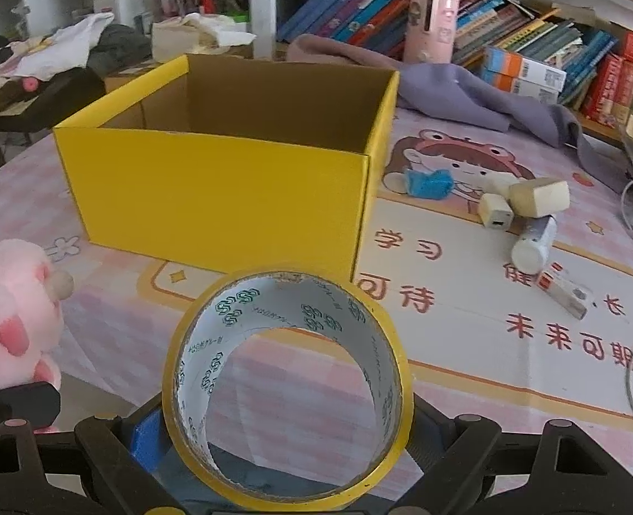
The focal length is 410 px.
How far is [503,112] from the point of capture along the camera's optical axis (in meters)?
0.591

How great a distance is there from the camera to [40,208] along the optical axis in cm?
37.8

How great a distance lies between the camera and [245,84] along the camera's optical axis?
42.3 centimetres

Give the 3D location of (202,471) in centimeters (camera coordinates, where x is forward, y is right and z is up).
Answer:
(9.8, -3.0, -5.7)

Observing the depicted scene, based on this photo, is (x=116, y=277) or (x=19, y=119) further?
(x=19, y=119)

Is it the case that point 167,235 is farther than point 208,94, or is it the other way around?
point 208,94

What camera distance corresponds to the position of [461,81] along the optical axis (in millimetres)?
585

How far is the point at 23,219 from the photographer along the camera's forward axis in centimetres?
36.2

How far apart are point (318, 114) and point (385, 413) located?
362 mm

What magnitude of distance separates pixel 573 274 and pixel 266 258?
29.1cm

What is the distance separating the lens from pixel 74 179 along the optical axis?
0.288 metres

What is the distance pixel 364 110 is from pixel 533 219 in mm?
198

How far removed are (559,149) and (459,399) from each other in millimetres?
533

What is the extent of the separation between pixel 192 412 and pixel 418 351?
189 millimetres

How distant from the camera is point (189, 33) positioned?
566 millimetres

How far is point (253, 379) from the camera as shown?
268mm

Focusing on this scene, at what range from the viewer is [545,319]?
302mm

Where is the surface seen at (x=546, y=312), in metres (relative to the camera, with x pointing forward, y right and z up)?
(0.307, 0.193, -0.042)

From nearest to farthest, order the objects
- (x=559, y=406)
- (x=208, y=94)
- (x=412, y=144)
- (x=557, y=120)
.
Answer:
(x=559, y=406) < (x=208, y=94) < (x=412, y=144) < (x=557, y=120)

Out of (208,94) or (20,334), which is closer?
(20,334)

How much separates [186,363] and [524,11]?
79.4 cm

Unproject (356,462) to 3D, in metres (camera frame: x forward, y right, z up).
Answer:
(0.296, 0.033, -0.159)

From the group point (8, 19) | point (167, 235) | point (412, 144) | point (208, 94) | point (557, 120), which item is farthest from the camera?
point (8, 19)
